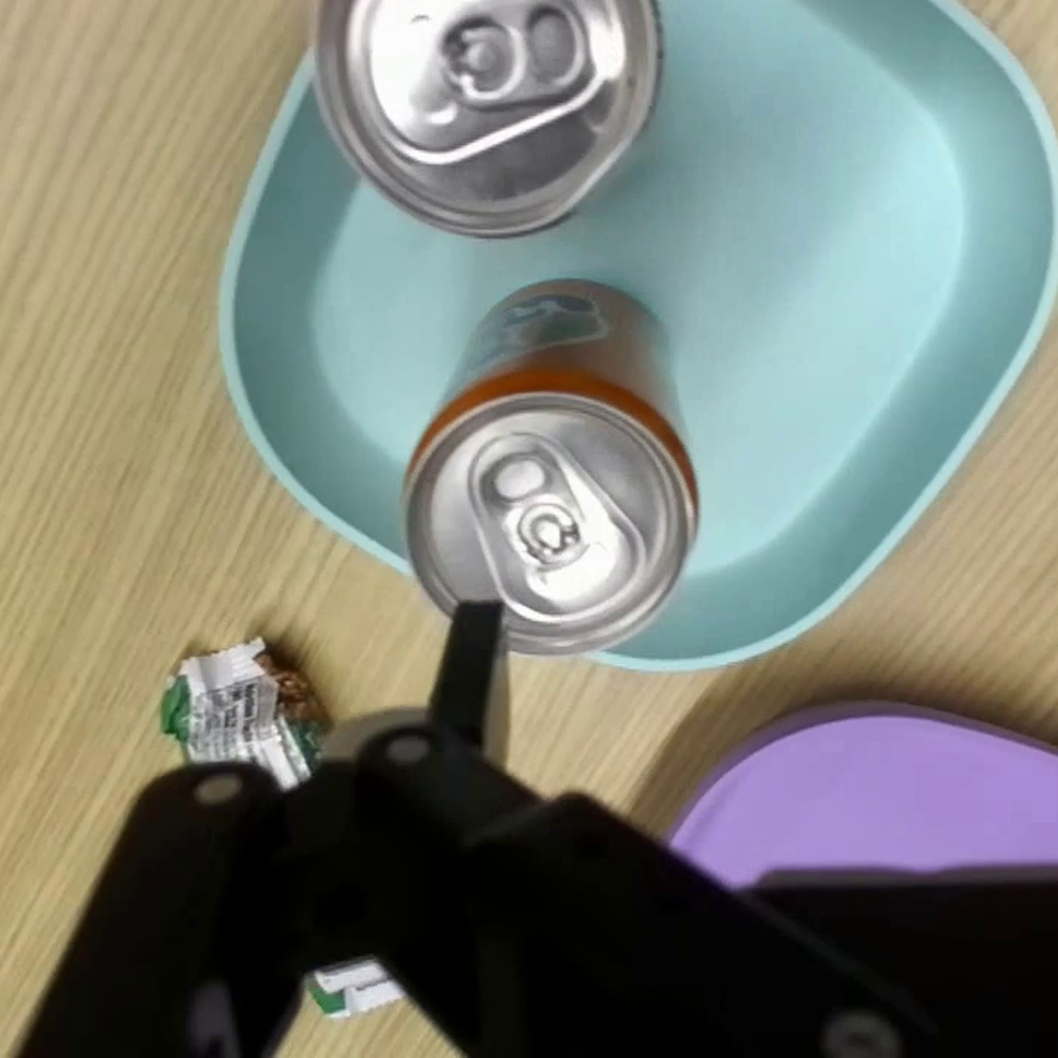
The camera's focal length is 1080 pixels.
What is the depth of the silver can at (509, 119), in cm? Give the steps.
Physical size ≈ 5.2 cm
Edge pixels: (322, 119), (647, 119)
Apparent size = 647 − 322 = 325 px
Depth = focal length × physical size ÷ apparent size = 1080 × 5.2 ÷ 325 = 17.3 cm
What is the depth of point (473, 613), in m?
0.15
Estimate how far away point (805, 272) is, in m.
0.29
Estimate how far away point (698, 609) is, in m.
0.32
